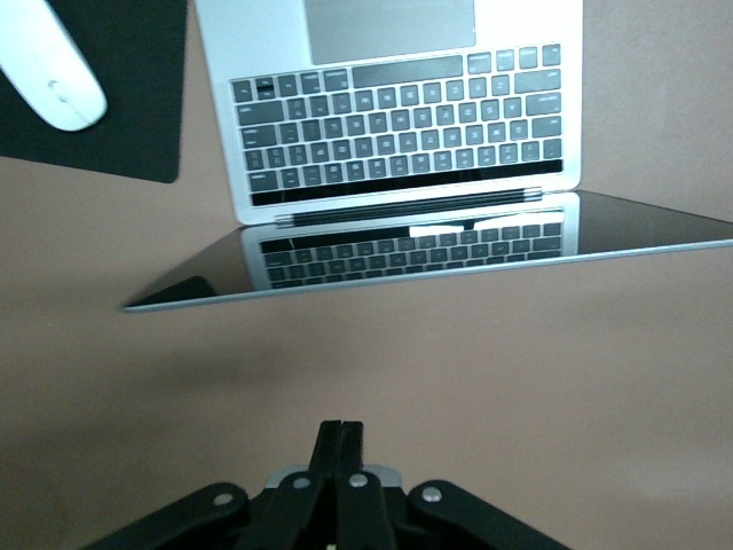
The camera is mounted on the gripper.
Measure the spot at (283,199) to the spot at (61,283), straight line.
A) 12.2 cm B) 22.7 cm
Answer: B) 22.7 cm
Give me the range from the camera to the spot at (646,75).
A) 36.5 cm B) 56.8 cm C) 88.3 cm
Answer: A) 36.5 cm
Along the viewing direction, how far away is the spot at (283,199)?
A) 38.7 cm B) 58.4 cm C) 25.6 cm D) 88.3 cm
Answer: A) 38.7 cm
